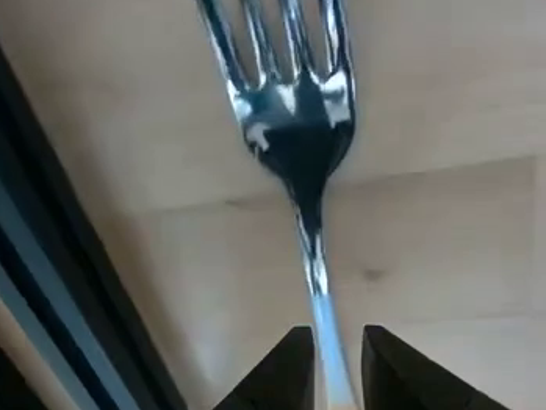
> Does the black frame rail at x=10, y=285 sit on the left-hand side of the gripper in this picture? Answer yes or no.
yes
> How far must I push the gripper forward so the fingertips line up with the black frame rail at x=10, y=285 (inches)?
I'd say 1.0 inches.
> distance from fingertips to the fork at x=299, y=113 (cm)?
It measures 5.1 centimetres.
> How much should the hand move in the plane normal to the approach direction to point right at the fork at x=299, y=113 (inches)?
Shift 0.2 inches left and 1.9 inches up.
